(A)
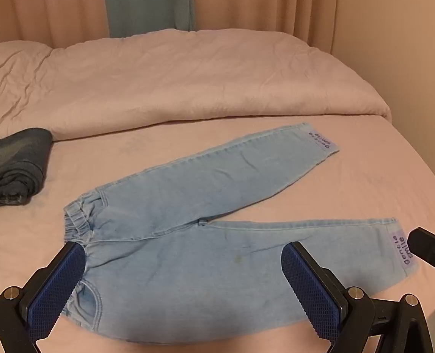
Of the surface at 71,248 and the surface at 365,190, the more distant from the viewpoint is the surface at 365,190.
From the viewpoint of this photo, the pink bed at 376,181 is 49.5 centimeters away.
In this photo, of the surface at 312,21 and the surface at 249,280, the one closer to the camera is the surface at 249,280.
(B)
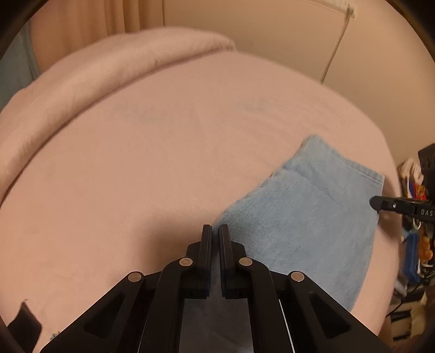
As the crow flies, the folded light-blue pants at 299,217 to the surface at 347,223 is 7.3 centimeters.
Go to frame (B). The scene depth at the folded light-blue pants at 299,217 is 14.3 centimeters.
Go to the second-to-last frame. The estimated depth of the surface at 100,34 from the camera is 99.8 centimeters.
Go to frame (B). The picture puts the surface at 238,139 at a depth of 21.8 centimeters.
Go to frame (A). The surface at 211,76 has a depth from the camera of 66.0 centimeters.
